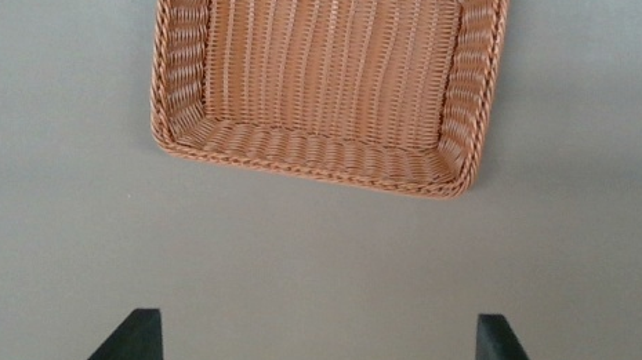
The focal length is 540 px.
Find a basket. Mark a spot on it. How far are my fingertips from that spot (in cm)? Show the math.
Where the fingertips would meet: pixel (320, 343), depth ≈ 16.4 cm
Basket: pixel (319, 55), depth ≈ 59.5 cm
Ahead = object depth − fingertip depth = 59.5 − 16.4 = 43.1 cm
Right of the fingertips ≈ -2.8 cm
Down from the fingertips ≈ -15.7 cm
Straight-line distance = √(ahead² + right² + down²) = √(43.1² + (-2.8)² + (-15.7)²) = 46.0 cm
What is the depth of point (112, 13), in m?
0.597
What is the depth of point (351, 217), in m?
0.635
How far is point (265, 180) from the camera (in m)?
0.630
